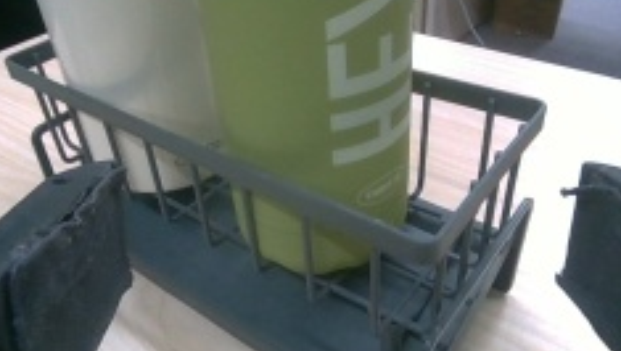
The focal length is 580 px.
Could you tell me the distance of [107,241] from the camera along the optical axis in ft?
0.286

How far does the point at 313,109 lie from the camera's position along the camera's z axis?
174 mm

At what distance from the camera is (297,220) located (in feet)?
0.659

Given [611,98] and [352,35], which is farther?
[611,98]

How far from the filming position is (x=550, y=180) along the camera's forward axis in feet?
1.116

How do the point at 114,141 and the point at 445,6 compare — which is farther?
the point at 445,6

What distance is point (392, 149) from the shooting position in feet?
0.639

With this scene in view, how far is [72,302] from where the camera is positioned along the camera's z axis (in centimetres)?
7.7

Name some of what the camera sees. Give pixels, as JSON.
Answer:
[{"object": "basket", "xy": [421, 270]}]

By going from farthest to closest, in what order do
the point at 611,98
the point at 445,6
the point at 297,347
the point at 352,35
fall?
the point at 445,6 > the point at 611,98 > the point at 297,347 > the point at 352,35

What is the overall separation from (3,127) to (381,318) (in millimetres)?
337

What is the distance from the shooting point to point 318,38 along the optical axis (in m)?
0.161

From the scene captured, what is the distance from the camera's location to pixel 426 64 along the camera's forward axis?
46.8 centimetres

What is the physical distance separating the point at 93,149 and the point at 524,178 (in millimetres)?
241

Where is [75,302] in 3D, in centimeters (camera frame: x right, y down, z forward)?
(-3.2, 1.7, 7.8)

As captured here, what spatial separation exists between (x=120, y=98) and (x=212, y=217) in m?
0.076

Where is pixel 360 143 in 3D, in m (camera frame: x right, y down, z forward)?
(0.016, -0.010, 0.184)

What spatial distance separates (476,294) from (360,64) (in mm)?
113
